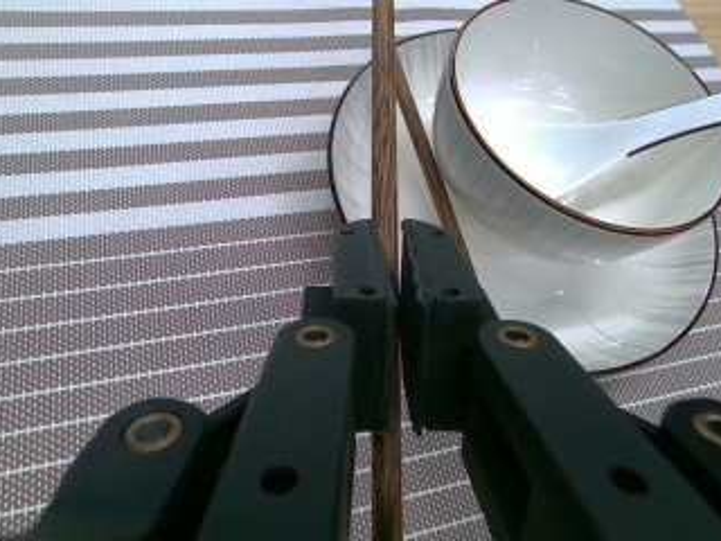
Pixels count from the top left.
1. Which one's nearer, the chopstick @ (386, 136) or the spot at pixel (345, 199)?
the chopstick @ (386, 136)
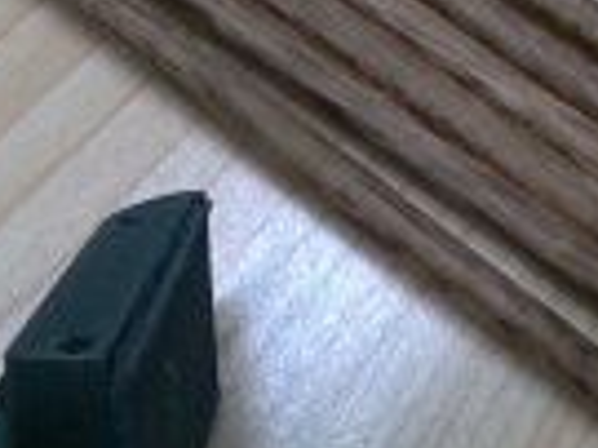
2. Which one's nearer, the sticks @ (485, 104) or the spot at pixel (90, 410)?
the spot at pixel (90, 410)
